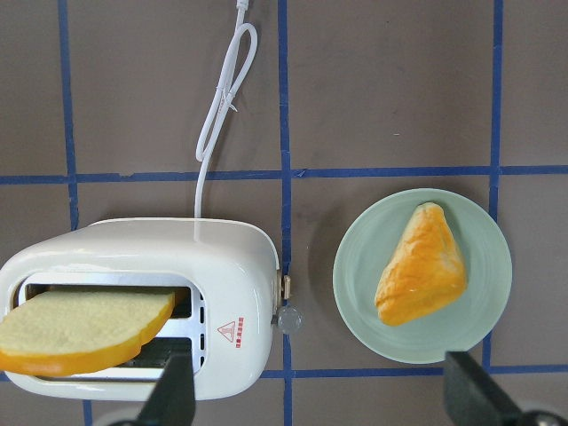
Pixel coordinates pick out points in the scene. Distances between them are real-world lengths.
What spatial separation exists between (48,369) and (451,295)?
37.7cm

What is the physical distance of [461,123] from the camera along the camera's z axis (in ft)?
1.53

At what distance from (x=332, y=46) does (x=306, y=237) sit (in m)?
0.22

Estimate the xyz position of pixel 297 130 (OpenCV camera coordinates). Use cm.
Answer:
(1.0, -9.1, 46.7)

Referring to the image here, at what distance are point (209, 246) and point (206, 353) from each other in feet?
0.28

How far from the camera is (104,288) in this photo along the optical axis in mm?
341

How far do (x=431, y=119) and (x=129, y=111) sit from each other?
0.34 m

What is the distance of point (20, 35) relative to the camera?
45.5 centimetres

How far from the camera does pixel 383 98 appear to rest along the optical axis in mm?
463

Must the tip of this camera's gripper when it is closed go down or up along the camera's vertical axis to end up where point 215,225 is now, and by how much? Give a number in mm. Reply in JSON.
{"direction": "up", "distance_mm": 43}

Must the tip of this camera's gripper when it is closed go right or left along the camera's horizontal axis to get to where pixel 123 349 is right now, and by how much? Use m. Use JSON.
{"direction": "left", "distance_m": 0.119}

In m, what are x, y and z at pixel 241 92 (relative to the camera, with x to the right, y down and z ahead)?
(-0.054, -0.133, 0.462)

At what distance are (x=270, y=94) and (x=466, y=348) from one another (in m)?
0.37

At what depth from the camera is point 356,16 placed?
453 mm

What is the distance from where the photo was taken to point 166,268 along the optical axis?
318 mm

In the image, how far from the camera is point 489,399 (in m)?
0.11

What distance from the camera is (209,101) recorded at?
18.27 inches

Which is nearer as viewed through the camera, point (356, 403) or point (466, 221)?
point (466, 221)

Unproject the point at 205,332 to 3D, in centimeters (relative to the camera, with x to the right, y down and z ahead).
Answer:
(-6.7, 9.7, 32.6)

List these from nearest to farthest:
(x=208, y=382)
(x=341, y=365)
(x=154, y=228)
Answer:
1. (x=208, y=382)
2. (x=154, y=228)
3. (x=341, y=365)

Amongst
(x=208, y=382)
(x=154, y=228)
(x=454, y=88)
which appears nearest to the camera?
(x=208, y=382)

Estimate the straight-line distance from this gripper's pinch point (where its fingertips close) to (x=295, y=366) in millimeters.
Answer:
358

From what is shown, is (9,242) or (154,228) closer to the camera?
(154,228)

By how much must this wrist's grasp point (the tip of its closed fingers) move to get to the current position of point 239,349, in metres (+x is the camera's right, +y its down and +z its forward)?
(-0.050, 0.050, 0.164)

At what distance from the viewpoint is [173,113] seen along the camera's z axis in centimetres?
46.5

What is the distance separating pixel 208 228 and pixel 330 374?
0.24 meters

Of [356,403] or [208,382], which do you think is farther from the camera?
[356,403]
